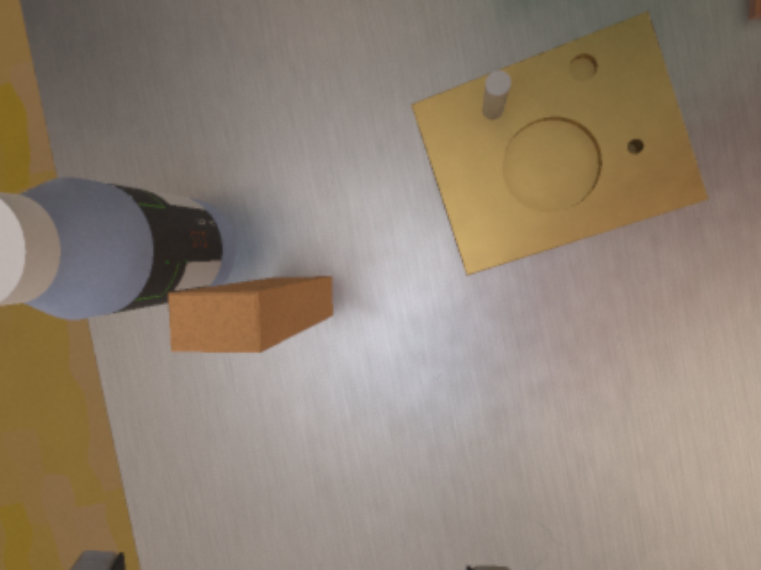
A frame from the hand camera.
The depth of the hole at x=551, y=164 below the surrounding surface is 6 millimeters.
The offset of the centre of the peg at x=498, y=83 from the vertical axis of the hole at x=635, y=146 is 51 millimeters.
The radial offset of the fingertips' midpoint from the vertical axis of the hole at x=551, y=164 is 122 millimeters.
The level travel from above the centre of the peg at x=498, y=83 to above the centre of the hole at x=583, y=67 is 33 millimeters.
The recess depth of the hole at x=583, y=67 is 5 millimeters.
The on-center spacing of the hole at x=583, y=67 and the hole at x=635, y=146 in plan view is 34 millimeters.
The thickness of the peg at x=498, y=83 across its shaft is 8 millimeters.
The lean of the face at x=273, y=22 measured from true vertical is 90°.
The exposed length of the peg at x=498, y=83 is 35 millimeters.
